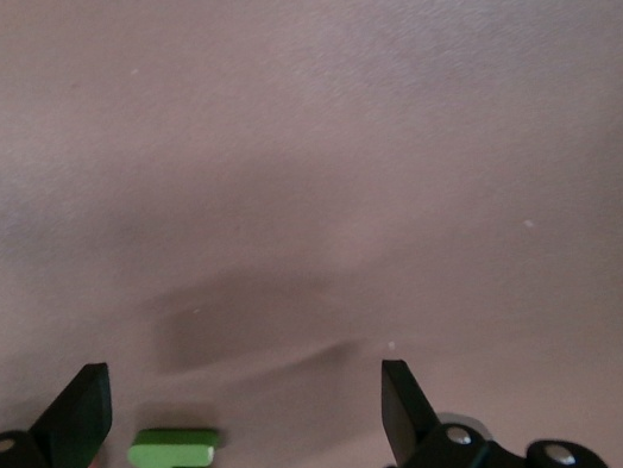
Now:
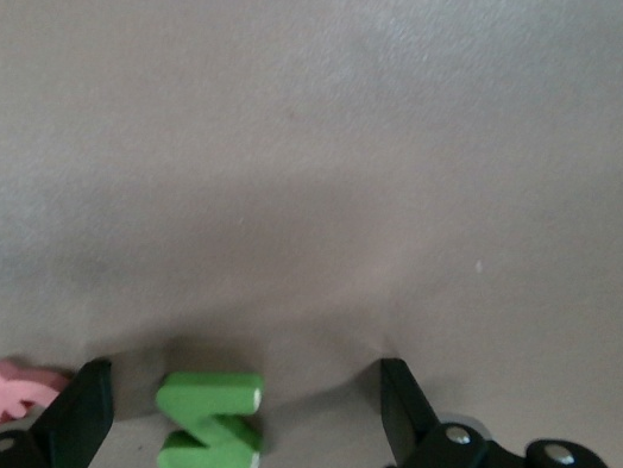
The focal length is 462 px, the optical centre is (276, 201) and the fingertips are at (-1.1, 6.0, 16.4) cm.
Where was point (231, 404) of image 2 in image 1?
[190, 459]
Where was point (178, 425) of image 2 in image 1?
out of view
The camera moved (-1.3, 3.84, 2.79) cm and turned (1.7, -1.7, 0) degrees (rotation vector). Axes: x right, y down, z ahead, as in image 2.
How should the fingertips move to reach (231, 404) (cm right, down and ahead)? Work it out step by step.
Match in image 1: (190, 459)
Lens distortion: small
Without the rotation = (190, 459) rotated by (-1.7, 1.7, 0) degrees = (203, 476)
Shift in y = 476 - 404 = 72 px
Pixels from centre = 476 - 201 = 275 px
Depth = (focal length * move down - pixels from centre * move ahead) / shift = (462 * 3.84 - 275 * 2.79) / 72 = (1774.08 - 767.25) / 72 = 1006.83 / 72 = 14.0 cm
Right of the camera = (x - centre x) * depth / focal length = (231 - 276) * 14.0 / 462 = -1.4 cm
Down from the camera = (y - centre y) * depth / focal length = (404 - 201) * 14.0 / 462 = 6.2 cm
Offset = (right, down, depth) - fingertips = (-1.4, 6.2, 14.0) - (-1.1, 6.0, 16.4) = (-0.3, 0.2, -2.4) cm
Between the fingers? yes
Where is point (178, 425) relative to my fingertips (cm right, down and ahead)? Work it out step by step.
Match in image 1: out of view, so can't triangulate
Depth by eye: about 14.6 cm
Right of the camera = (x - centre x) * depth / focal length = (178 - 276) * 14.6 / 462 = -3.1 cm
Down from the camera = (y - centre y) * depth / focal length = (425 - 201) * 14.6 / 462 = 7.1 cm
Offset = (right, down, depth) - fingertips = (-3.1, 7.1, 14.6) - (-1.1, 6.0, 16.4) = (-2.0, 1.1, -1.8) cm
Between the fingers? maybe
